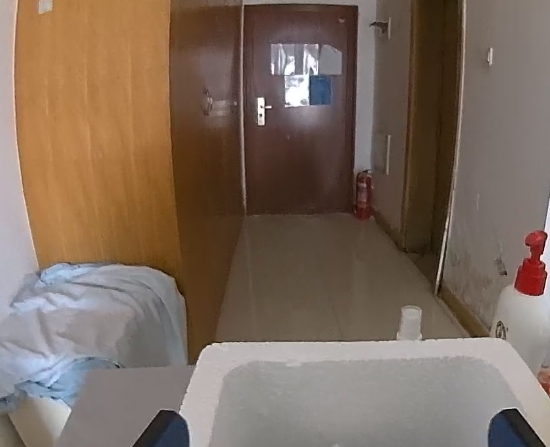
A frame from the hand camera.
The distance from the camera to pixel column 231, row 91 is 295.8 centimeters.
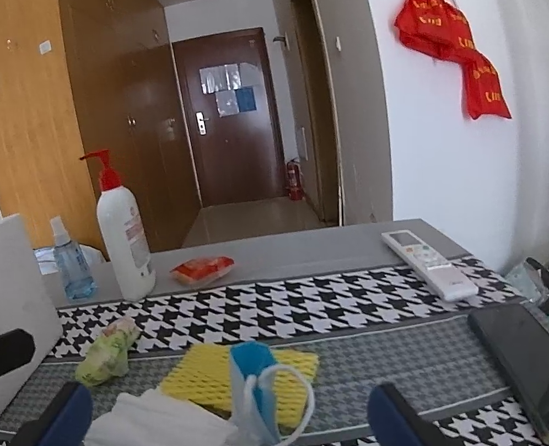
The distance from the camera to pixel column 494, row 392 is 20.0 centimeters.
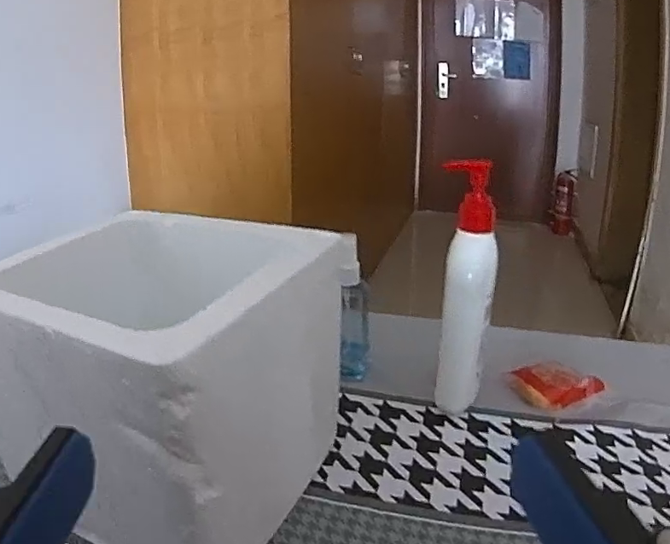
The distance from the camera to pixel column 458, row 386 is 40.2 centimeters.
